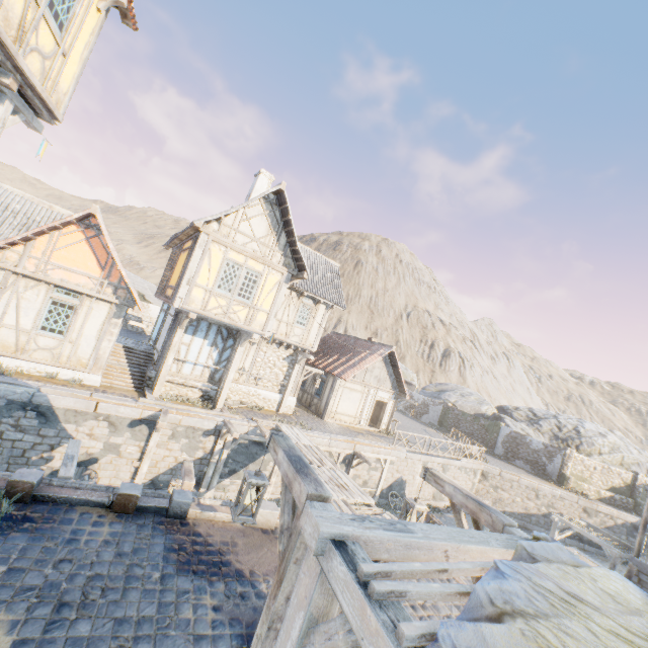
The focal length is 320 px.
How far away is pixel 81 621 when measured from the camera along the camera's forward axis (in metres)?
4.11

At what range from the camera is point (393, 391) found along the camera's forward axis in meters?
23.6

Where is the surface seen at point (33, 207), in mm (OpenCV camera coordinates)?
(-12877, -5191, 14383)

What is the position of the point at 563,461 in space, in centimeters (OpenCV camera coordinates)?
(2051, 1175, 2775)

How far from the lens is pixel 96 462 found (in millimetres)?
11469

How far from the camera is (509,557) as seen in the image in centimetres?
310

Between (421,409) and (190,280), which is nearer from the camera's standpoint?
(190,280)

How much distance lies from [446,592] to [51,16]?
954 cm

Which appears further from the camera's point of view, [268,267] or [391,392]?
[391,392]

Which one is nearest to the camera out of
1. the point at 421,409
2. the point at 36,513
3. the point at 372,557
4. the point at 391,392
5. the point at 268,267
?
the point at 372,557

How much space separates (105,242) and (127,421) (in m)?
6.77

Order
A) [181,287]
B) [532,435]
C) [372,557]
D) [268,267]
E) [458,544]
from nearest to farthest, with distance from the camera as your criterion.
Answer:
1. [372,557]
2. [458,544]
3. [181,287]
4. [268,267]
5. [532,435]

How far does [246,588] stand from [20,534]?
3653mm

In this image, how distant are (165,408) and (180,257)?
677 centimetres

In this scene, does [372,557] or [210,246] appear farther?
[210,246]

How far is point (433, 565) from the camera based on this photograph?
2.34 m

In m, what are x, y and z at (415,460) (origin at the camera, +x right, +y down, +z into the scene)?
(5.82, 8.65, 20.58)

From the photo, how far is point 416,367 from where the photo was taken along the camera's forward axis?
65.2 metres

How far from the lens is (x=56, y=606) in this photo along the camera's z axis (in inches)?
164

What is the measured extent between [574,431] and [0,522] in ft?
151

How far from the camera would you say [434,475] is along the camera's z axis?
5055mm

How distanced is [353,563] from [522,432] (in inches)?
1532

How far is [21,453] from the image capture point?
1036 centimetres
